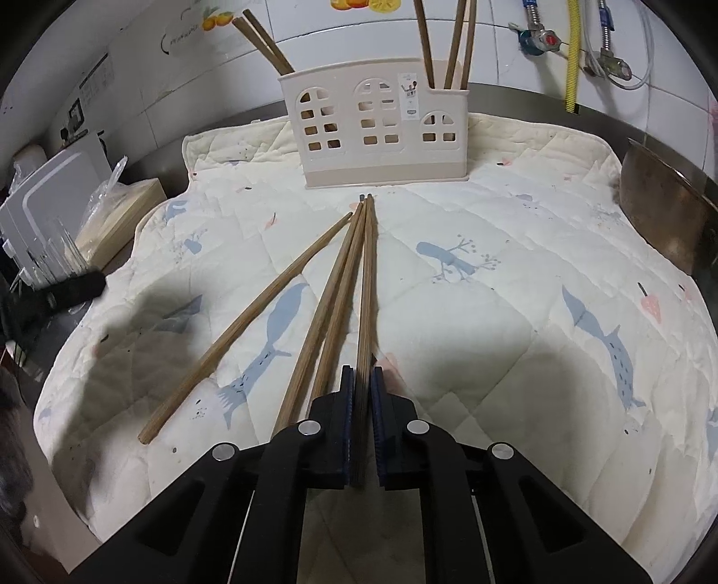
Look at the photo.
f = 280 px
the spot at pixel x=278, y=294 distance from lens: 7.2 inches
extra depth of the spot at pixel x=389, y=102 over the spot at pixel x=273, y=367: 2.9 inches
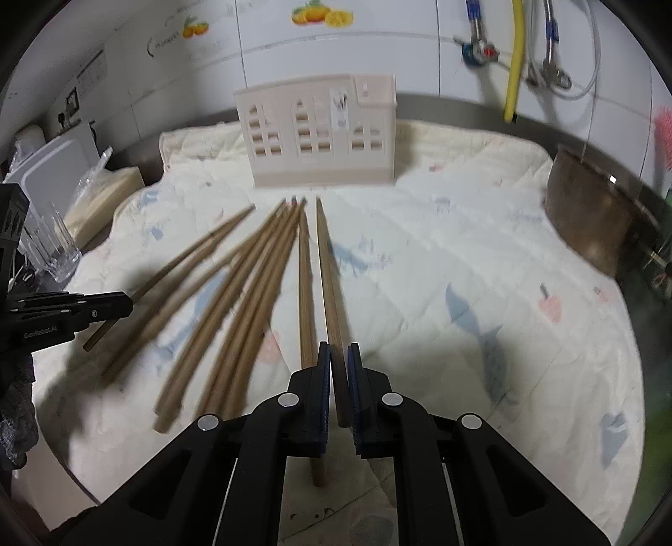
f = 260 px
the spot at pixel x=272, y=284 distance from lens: 7.4 inches
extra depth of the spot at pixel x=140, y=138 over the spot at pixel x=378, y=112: 7.2 inches
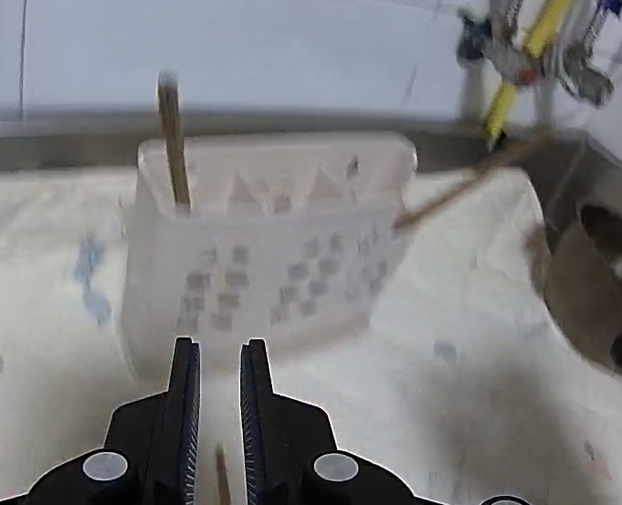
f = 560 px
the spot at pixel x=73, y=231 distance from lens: 14.8 inches
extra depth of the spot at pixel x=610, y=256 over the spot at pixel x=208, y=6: 9.0 inches
